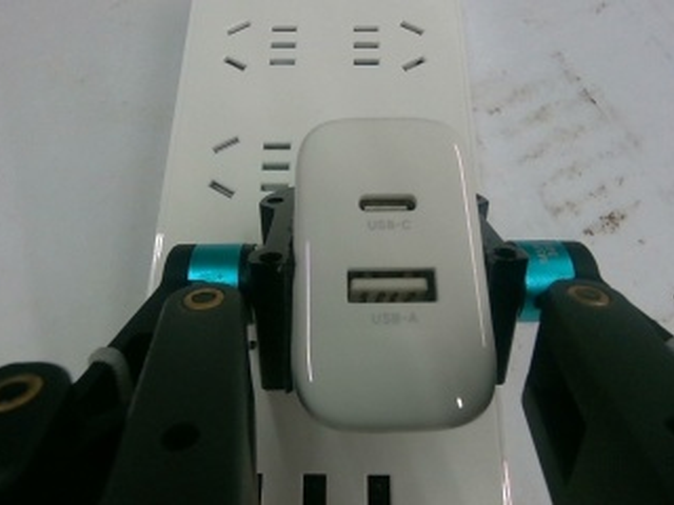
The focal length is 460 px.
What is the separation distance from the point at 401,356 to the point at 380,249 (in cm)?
2.0

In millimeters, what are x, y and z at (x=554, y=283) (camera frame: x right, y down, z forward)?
(38, 5, 80)

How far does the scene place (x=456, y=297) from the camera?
0.261 feet

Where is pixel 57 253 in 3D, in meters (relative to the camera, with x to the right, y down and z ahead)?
(-0.093, 0.000, 0.150)

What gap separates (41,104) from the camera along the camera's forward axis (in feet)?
0.558

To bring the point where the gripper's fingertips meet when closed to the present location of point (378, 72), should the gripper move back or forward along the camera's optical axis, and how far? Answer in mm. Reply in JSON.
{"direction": "forward", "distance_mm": 24}

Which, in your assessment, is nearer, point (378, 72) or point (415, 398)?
point (415, 398)

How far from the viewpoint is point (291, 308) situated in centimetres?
8.6

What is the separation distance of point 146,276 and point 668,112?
0.630ft

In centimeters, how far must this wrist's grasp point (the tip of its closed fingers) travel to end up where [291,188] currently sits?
3.3

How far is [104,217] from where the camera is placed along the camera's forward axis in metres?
0.154

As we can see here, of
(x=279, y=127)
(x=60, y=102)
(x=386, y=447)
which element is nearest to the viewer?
(x=386, y=447)

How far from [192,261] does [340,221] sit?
0.099 feet

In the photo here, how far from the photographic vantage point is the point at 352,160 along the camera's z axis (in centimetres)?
9.1

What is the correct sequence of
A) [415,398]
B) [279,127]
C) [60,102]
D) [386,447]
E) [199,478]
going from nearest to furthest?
[199,478] → [415,398] → [386,447] → [279,127] → [60,102]

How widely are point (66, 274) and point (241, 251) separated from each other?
89 millimetres

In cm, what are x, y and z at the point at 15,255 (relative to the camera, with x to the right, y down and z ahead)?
(-10.7, 0.1, 15.0)

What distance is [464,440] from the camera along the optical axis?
0.336 feet

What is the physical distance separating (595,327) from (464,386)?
2.2 centimetres

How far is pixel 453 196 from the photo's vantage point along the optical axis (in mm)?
89

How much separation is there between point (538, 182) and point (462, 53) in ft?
0.167

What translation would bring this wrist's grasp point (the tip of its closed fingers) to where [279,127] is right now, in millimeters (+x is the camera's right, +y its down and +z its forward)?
(-24, -42, 18)

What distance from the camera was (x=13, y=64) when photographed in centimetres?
17.7

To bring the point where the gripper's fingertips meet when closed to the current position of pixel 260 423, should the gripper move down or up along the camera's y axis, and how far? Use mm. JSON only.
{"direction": "down", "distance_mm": 33}

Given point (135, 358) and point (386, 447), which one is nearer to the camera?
point (135, 358)

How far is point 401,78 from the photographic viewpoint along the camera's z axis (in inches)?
5.34

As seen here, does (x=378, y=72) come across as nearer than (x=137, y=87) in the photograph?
Yes
